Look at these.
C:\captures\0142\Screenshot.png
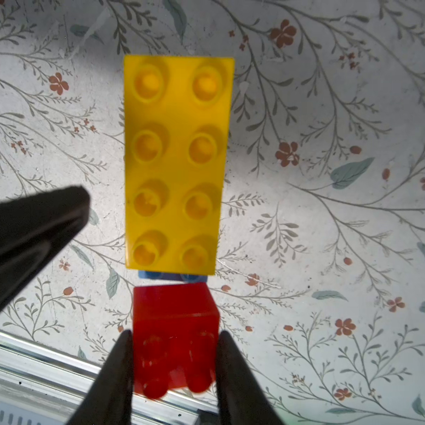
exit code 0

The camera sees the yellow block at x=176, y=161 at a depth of 7.5 centimetres.
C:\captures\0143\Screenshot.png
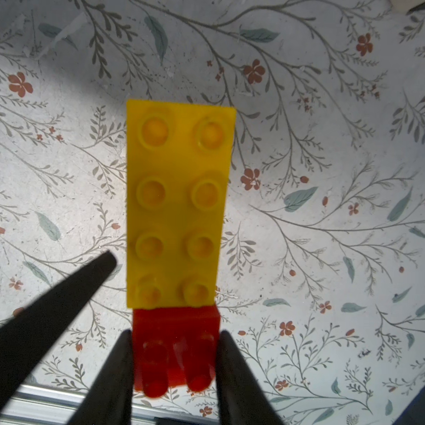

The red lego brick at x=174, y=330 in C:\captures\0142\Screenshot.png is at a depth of 8.4 centimetres.
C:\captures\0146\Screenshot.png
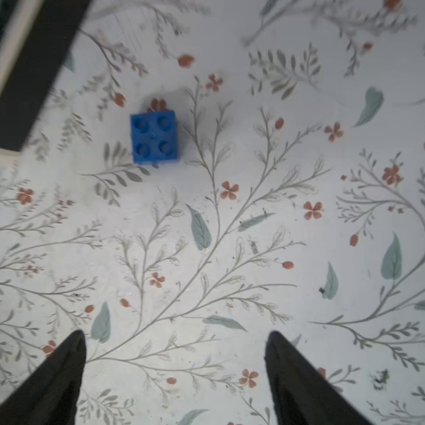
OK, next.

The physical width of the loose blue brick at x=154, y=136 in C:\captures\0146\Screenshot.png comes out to 3.1 centimetres.
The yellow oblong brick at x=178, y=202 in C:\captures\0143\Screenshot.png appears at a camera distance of 7.6 centimetres.
